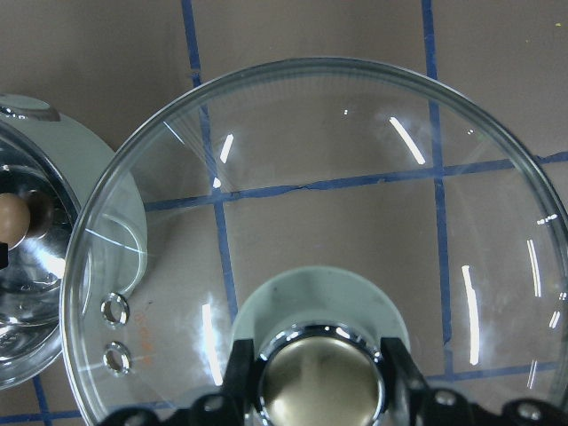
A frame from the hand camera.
> Check if the point at (290, 328) is closer to camera than the point at (114, 352).
Yes.
> Along the viewing direction, how far away is the point at (102, 142)?
41.4 cm.
> Assess if the point at (458, 283) is at a larger distance from the camera than the point at (127, 153).
Yes.
> The point at (51, 339) — depth?
34.2 cm.
